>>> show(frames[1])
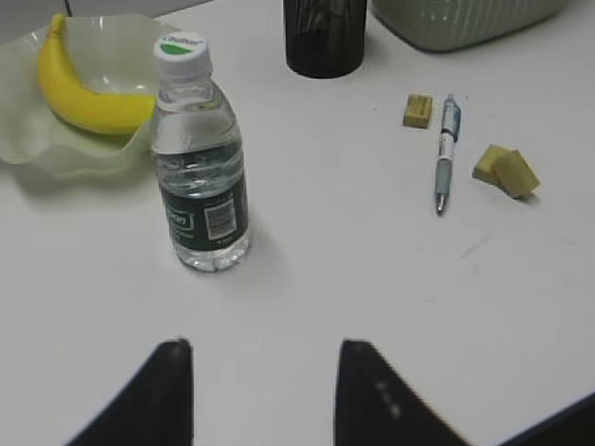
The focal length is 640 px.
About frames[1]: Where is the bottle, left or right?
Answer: left
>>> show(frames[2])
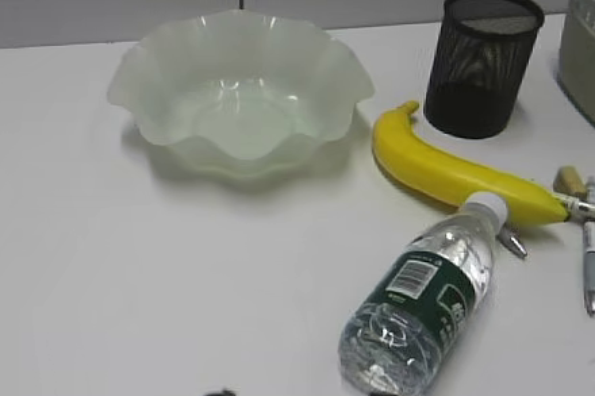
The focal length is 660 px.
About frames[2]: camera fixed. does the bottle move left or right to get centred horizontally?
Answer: left
